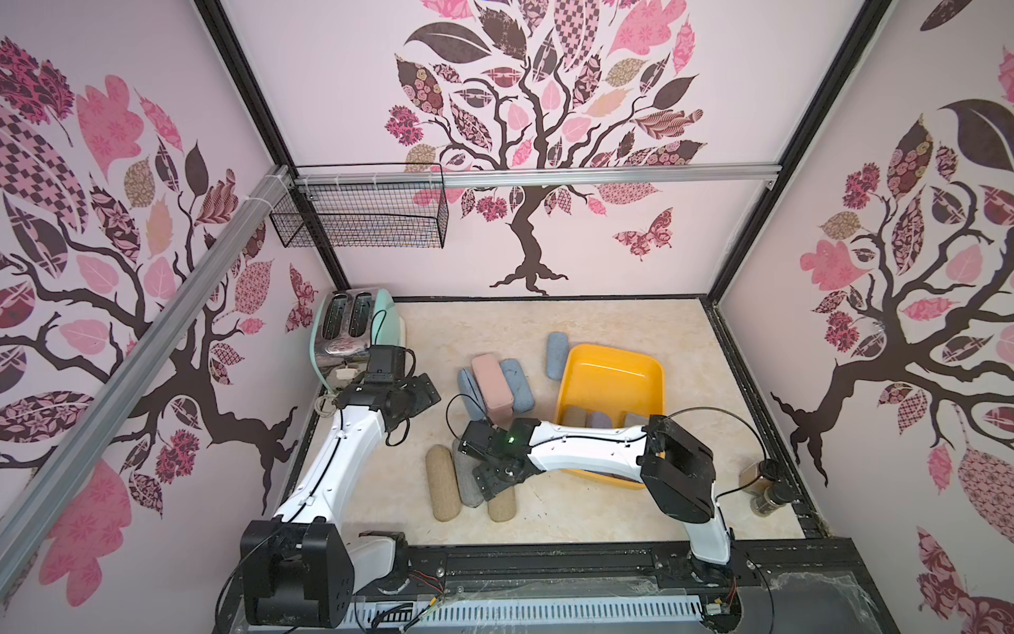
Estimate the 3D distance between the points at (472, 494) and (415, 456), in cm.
18.1
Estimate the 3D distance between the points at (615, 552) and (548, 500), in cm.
16.6
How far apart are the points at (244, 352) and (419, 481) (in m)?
0.46
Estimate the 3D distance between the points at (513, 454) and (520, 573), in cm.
33.3
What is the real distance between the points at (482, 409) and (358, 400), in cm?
38.9
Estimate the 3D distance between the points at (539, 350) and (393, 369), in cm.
52.9
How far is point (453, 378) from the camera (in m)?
1.04
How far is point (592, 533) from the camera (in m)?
0.80
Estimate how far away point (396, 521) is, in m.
0.82
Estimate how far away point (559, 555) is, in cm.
78.1
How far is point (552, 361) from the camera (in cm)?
105.1
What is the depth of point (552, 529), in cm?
80.8
